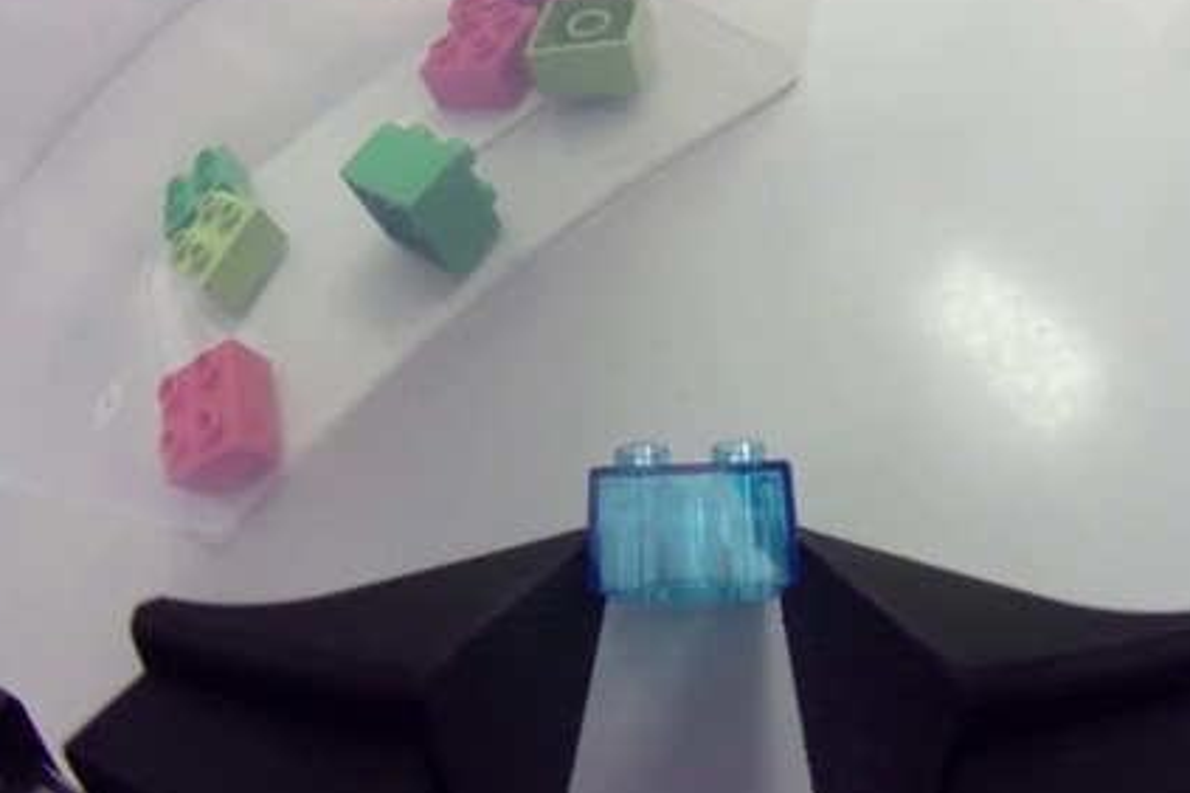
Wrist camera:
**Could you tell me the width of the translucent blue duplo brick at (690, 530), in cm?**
About 2.1 centimeters.

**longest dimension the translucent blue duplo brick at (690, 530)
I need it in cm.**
About 3.2 centimeters.

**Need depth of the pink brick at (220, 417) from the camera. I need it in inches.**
About 5.0 inches.

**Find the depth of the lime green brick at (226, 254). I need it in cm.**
About 15.4 centimeters.

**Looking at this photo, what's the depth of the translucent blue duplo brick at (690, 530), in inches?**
About 3.8 inches.

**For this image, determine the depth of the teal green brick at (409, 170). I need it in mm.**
About 134 millimeters.

